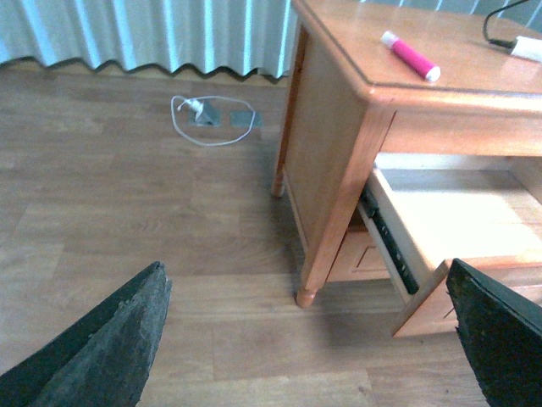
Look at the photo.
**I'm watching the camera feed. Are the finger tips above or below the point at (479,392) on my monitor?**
above

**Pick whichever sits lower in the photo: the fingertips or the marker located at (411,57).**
the fingertips

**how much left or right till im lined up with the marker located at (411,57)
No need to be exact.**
16cm right

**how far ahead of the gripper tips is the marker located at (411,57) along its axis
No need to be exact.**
37cm

